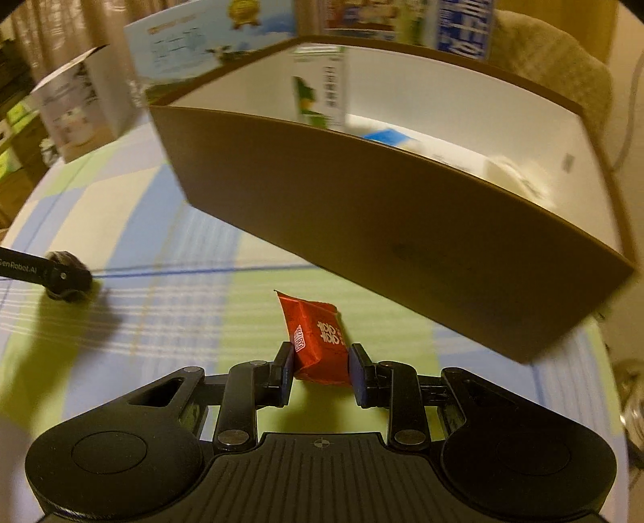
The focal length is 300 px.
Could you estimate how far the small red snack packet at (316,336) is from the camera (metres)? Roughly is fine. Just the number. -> 0.14
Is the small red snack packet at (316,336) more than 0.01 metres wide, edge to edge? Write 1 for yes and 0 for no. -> 1
